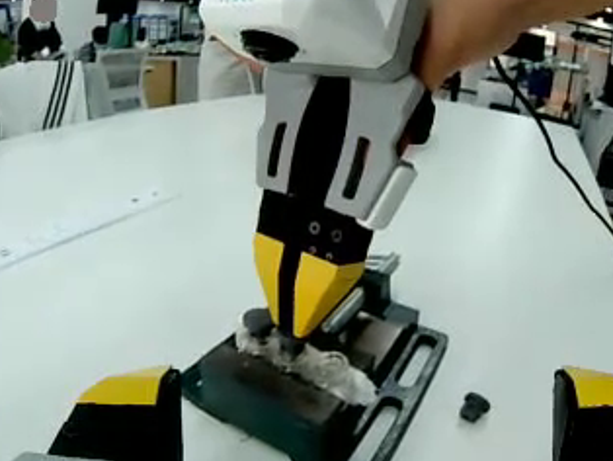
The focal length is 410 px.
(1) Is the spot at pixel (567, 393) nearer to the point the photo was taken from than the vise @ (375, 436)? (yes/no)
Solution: Yes
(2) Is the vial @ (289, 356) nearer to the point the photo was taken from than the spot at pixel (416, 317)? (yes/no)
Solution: Yes
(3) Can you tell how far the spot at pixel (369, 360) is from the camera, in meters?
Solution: I'd estimate 0.230 meters.
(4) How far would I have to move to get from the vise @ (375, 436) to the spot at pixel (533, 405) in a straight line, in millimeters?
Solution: It comes to 116 millimeters.
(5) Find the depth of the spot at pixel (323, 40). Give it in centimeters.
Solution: Approximately 13.1 centimeters.
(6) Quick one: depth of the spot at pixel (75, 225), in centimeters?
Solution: 44.9 centimeters from the camera.
